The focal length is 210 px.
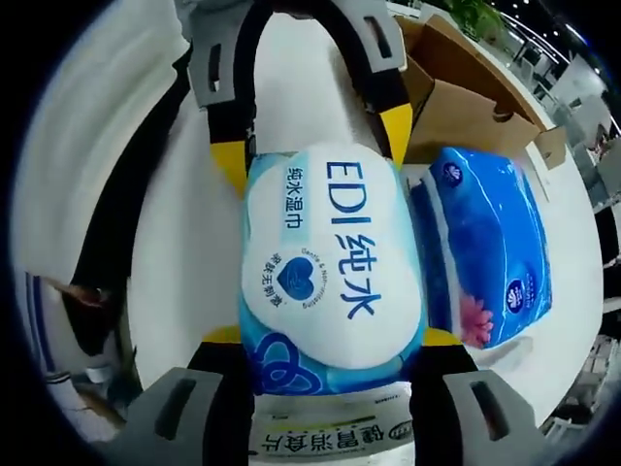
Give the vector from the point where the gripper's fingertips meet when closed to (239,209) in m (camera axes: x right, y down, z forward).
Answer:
(-0.080, -0.078, 0.025)

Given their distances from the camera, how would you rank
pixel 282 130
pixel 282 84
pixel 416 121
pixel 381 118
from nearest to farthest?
pixel 381 118 < pixel 416 121 < pixel 282 130 < pixel 282 84

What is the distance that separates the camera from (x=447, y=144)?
0.139 m

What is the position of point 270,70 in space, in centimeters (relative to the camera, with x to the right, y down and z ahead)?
(-8.0, -24.0, 21.4)

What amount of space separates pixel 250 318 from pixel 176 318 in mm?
110

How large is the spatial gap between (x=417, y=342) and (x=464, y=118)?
5.96 inches

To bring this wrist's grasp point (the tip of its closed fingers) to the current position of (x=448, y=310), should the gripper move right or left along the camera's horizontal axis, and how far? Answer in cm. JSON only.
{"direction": "right", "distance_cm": 7.7}

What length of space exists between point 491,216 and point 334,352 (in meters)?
0.115

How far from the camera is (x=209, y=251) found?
0.467ft

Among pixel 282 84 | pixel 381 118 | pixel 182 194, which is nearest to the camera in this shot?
pixel 381 118

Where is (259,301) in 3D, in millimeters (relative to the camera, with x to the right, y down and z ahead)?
(-27, 26, 77)

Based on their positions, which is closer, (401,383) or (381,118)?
(381,118)

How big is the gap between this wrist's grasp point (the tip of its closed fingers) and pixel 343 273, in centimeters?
6.3

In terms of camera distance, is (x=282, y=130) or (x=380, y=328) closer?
(x=380, y=328)

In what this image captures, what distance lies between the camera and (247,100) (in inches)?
3.27

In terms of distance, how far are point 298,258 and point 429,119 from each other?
0.128 meters

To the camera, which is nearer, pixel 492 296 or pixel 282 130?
pixel 492 296

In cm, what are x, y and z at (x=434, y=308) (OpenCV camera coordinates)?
(8.4, 5.5, 13.5)

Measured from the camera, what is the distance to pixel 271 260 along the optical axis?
82mm

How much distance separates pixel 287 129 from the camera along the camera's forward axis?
17.8 centimetres

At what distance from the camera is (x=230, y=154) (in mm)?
97

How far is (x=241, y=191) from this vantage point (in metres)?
0.116

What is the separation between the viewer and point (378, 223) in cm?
8.9

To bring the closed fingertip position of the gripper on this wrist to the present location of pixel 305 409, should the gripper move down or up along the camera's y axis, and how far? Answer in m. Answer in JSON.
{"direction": "down", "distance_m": 0.074}

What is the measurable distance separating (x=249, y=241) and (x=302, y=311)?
0.123ft

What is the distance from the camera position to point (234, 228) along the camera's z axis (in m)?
0.148
